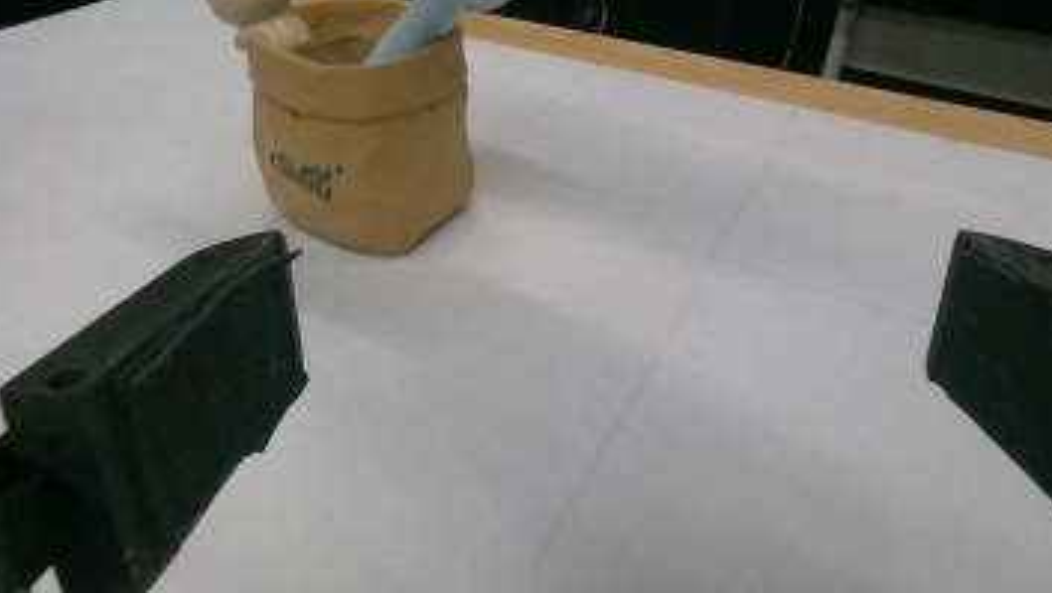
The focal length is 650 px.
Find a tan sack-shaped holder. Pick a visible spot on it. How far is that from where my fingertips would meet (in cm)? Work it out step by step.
Where the fingertips would meet: pixel (609, 272), depth ≈ 11.2 cm
Tan sack-shaped holder: pixel (362, 123), depth ≈ 21.3 cm
Ahead = object depth − fingertip depth = 21.3 − 11.2 = 10.1 cm
Right of the fingertips ≈ -7.3 cm
Down from the fingertips ≈ -4.3 cm
Straight-line distance = √(ahead² + right² + down²) = √(10.1² + (-7.3)² + (-4.3)²) = 13.2 cm
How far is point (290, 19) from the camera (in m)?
0.22
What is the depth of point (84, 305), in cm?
22.3
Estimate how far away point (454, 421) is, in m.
0.18
